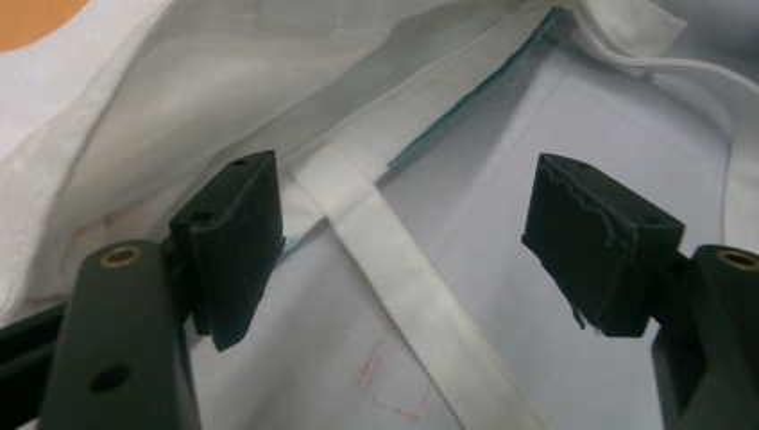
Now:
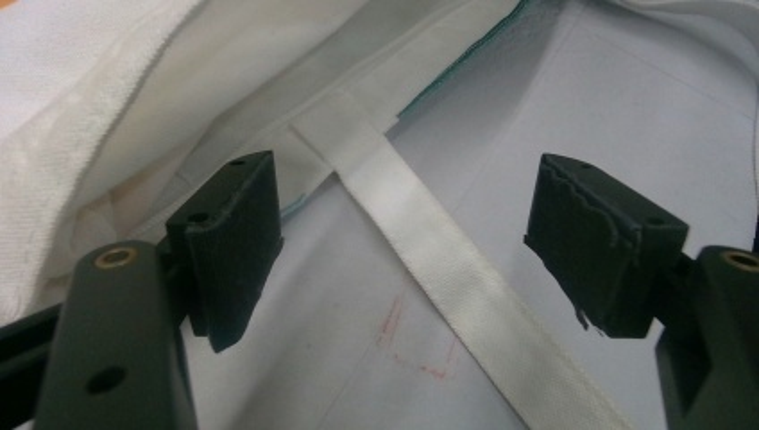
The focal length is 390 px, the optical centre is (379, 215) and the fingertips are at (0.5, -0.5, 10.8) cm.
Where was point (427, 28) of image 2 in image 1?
[421, 80]
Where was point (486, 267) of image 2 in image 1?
[462, 316]
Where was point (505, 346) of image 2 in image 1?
[476, 394]
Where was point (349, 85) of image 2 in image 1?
[345, 133]
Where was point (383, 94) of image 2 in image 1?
[376, 143]
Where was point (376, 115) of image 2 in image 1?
[368, 164]
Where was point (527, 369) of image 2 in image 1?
[495, 418]
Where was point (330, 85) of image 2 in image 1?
[327, 132]
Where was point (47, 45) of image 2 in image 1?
[62, 84]
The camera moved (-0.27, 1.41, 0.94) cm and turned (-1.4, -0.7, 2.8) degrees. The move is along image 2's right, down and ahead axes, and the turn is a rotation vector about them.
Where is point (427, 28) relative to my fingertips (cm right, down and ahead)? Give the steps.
Match in image 1: (421, 80)
Lens distortion: small
With the camera's turn undone = (421, 80) rotated by (1.4, 0.7, -2.8) degrees = (419, 67)
Shift in y = 67 - 28 = 39 px
Pixels from centre = 67 - 215 = -148 px
Depth = (focal length * move down - pixels from centre * move ahead) / shift = (390 * 1.41 - (-148) * 0.94) / 39 = (549.9 - (-139.12)) / 39 = 689.02 / 39 = 17.7 cm
Right of the camera = (x - centre x) * depth / focal length = (427 - 379) * 17.7 / 390 = 2.2 cm
Down from the camera = (y - centre y) * depth / focal length = (28 - 215) * 17.7 / 390 = -8.5 cm
From the fingertips = (right, down, depth) - fingertips = (2.2, -8.5, 17.7) - (0.5, -0.5, 10.8) = (1.7, -8.0, 6.9) cm
Would the fingertips close on that exact spot? no
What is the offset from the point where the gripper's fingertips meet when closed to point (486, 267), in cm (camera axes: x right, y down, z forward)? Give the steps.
Match in image 1: (462, 316)
Lens distortion: small
With the camera's turn undone = (462, 316) rotated by (1.4, 0.7, -2.8) degrees = (471, 302)
Shift in y = 302 - 267 = 35 px
Pixels from centre = 302 - 215 = 87 px
Depth = (focal length * move down - pixels from centre * move ahead) / shift = (390 * 1.41 - 87 * 0.94) / 35 = (549.9 - 81.78) / 35 = 468.12 / 35 = 13.4 cm
Right of the camera = (x - centre x) * depth / focal length = (486 - 379) * 13.4 / 390 = 3.7 cm
Down from the camera = (y - centre y) * depth / focal length = (267 - 215) * 13.4 / 390 = 1.8 cm
From the fingertips = (right, down, depth) - fingertips = (3.7, 1.8, 13.4) - (0.5, -0.5, 10.8) = (3.2, 2.3, 2.6) cm
Would the fingertips close on that exact spot? no
